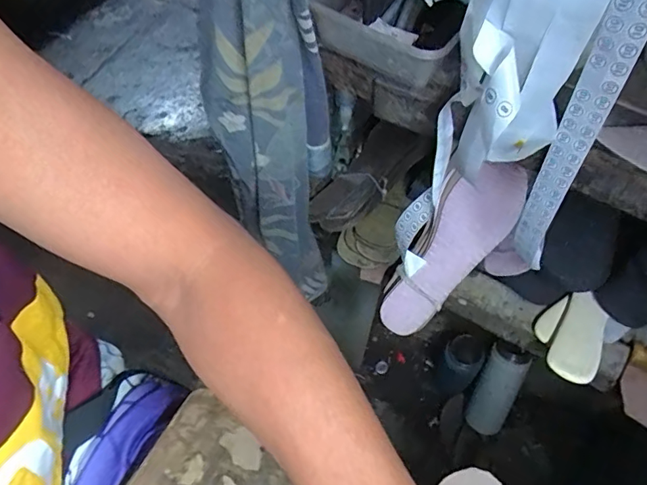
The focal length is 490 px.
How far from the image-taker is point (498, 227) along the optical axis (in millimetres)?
533

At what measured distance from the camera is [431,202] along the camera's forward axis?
40.7 centimetres

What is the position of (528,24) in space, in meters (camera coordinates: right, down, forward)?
(0.121, -0.128, 0.283)

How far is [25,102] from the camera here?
24.5cm

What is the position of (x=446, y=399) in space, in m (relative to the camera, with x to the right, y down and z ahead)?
(0.253, 0.322, 0.994)

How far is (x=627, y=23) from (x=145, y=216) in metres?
0.28

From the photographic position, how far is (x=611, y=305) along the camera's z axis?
0.51 meters

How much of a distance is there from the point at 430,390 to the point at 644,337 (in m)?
0.54

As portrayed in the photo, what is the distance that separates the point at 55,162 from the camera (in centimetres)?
25.5

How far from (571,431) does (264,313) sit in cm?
85.7

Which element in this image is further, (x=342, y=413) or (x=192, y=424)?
(x=192, y=424)

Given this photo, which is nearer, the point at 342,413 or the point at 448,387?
the point at 342,413

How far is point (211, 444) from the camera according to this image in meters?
0.44

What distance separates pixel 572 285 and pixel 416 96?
292 mm

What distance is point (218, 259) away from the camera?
30.9 cm

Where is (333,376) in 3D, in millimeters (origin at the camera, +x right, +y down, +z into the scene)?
(6, 81, 297)

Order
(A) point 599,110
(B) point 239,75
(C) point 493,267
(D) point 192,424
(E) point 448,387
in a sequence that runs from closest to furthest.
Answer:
(A) point 599,110
(B) point 239,75
(D) point 192,424
(C) point 493,267
(E) point 448,387

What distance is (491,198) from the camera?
0.53 meters

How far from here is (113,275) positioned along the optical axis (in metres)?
0.31

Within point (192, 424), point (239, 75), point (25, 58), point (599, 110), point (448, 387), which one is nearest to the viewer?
point (25, 58)

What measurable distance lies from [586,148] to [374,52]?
0.17 metres

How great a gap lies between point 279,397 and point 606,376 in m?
0.41

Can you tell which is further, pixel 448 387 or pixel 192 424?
pixel 448 387
